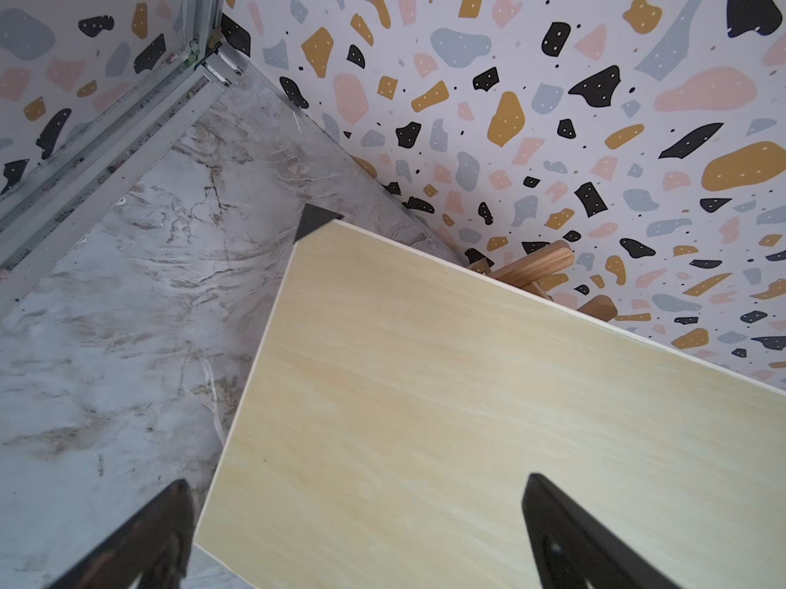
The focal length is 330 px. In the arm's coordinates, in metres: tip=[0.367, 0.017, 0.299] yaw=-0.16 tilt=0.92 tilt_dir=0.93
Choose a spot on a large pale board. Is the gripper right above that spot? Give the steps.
Large pale board: pixel (429, 385)
Where the gripper would land: (231, 446)
Error right in the image ~ 0.109 m
Error up in the image ~ 0.039 m
Image right, in the arm's axes = (cos(yaw), sin(yaw)) = (cos(-0.16), sin(-0.16)) = (0.987, -0.159)
Image up, in the arm's axes = (-sin(yaw), cos(yaw)) = (0.159, 0.987)
Move = error right * image right + error up * image up = 0.109 * (0.987, -0.159) + 0.039 * (0.159, 0.987) = (0.114, 0.021) m
Goal = tip + move = (0.367, 0.017) + (0.114, 0.021) = (0.481, 0.038) m
Distance to move = sqrt(0.114**2 + 0.021**2) = 0.116 m
Lined up (within 0.02 m)? 0.116 >= 0.02, so no
